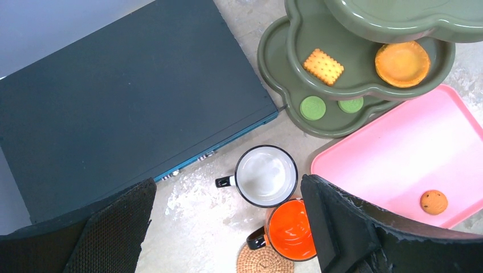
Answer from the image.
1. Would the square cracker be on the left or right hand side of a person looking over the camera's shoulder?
right
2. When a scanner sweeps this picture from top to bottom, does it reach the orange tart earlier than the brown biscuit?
yes
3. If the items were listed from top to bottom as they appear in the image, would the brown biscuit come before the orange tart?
no
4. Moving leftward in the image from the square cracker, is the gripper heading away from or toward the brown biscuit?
away from
